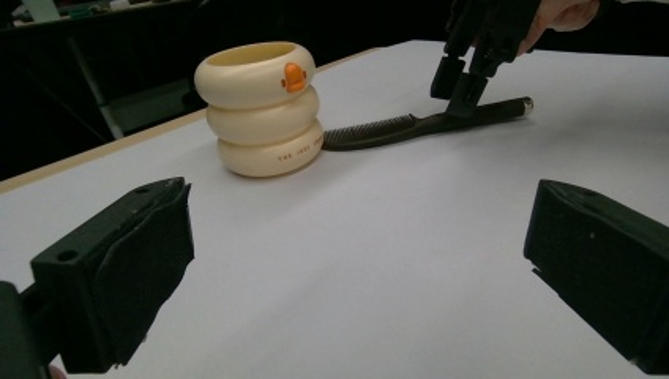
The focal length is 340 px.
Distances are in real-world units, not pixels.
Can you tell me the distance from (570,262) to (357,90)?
447 mm

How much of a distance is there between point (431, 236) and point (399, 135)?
0.14 meters

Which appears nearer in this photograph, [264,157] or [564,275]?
[564,275]

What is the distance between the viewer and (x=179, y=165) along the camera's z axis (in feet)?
1.15

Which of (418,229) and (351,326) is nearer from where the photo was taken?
(351,326)

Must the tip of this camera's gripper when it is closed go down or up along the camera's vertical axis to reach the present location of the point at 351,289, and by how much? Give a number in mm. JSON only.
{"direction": "down", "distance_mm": 51}

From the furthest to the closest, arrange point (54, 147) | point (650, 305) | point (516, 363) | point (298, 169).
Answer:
point (54, 147) > point (298, 169) > point (516, 363) > point (650, 305)

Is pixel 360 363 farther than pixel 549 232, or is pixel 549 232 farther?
pixel 360 363

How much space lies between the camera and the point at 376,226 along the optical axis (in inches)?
9.63

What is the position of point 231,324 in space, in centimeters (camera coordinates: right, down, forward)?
(-5.7, 7.4, 18.7)

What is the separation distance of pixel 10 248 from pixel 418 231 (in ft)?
1.01

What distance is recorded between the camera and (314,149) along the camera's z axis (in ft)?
1.04

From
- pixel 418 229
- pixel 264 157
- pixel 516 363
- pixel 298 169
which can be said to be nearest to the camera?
pixel 516 363

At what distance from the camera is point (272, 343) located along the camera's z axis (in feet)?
0.58

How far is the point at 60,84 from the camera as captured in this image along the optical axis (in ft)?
4.49

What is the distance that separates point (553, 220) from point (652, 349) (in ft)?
0.09

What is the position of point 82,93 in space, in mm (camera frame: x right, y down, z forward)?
(-1034, -393, 1394)

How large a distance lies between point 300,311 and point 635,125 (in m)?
0.37

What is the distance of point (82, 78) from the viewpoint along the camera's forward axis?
1.35 meters

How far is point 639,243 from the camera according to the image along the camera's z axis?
0.200 ft

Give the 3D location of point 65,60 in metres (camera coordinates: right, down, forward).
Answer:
(-1.038, -0.497, 1.309)

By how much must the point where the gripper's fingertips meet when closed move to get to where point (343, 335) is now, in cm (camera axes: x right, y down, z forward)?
(-0.5, 6.8, 6.2)

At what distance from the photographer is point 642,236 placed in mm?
62

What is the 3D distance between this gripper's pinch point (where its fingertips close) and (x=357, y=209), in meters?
0.15

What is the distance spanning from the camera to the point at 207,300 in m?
0.20

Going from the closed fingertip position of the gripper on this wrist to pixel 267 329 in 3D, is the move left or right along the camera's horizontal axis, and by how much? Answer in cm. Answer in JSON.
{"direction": "left", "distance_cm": 4.6}

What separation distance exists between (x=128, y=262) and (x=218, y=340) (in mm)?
133
